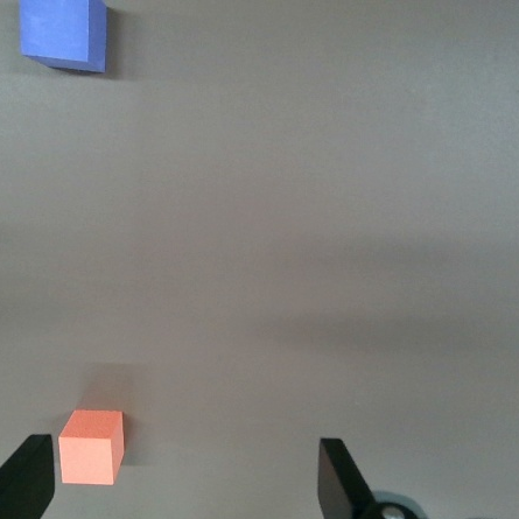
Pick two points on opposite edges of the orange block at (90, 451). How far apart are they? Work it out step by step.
Physical size ≈ 8.3 cm
Edges: (89, 482), (92, 410)
Size in pixels = √((92 − 89)² + (482 − 410)²) = 72 px
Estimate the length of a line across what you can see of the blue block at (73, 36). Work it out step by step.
Physical size ≈ 7.6 cm
Edges: (20, 36), (105, 36)
Size in pixels = 105 − 20 = 85 px
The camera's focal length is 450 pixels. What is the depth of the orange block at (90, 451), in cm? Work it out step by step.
Distance = focal length × physical size / size in pixels = 450 × 8.3 / 72 = 51.9 cm
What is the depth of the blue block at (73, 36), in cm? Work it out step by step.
Distance = focal length × physical size / size in pixels = 450 × 7.6 / 85 = 40.2 cm
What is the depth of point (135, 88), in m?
0.456
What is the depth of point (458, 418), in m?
0.564
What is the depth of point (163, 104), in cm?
46.0
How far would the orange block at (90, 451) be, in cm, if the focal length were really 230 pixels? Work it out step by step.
Distance = focal length × physical size / size in pixels = 230 × 8.3 / 72 = 26.5 cm
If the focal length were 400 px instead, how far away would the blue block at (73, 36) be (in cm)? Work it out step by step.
Distance = focal length × physical size / size in pixels = 400 × 7.6 / 85 = 35.8 cm
